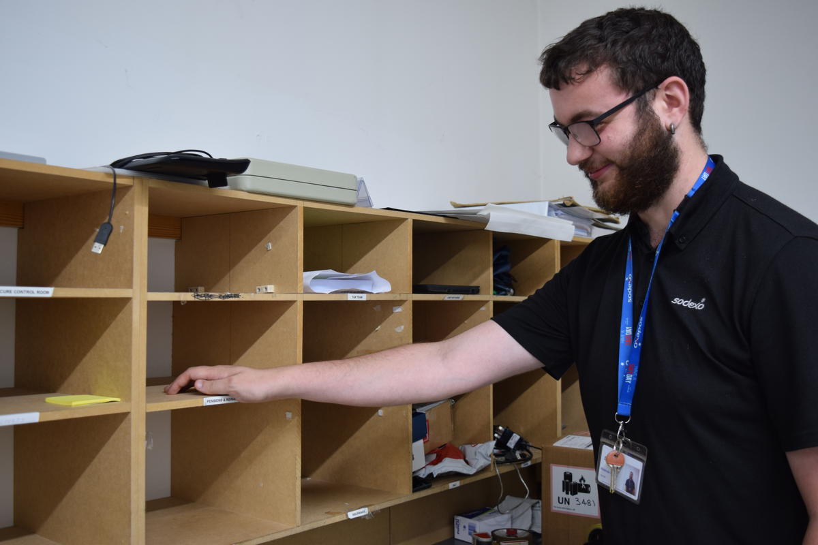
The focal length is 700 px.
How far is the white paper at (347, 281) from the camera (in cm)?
196.6
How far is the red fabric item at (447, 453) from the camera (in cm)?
246.5
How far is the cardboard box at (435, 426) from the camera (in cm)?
252.7
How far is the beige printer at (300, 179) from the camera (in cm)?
177.8
